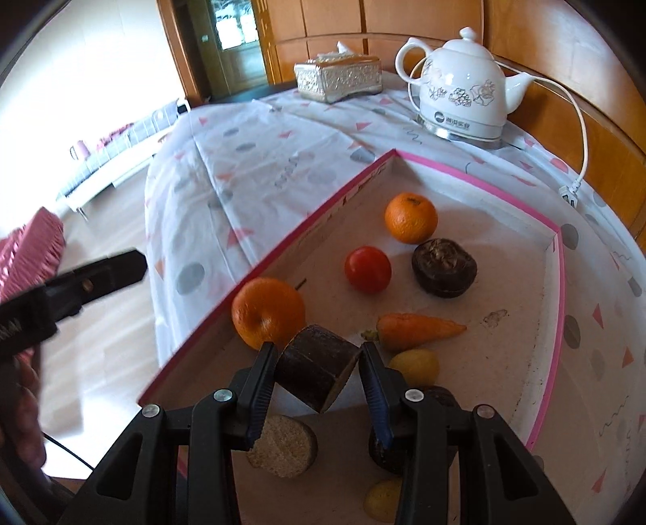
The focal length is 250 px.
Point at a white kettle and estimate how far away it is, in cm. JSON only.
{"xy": [467, 97], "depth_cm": 21.7}
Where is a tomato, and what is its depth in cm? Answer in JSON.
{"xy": [368, 272], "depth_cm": 14.4}
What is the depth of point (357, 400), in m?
0.122
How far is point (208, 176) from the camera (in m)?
0.280
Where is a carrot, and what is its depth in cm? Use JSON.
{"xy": [402, 332], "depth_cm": 12.2}
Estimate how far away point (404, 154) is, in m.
0.210
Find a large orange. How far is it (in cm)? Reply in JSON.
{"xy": [267, 310], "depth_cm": 12.3}
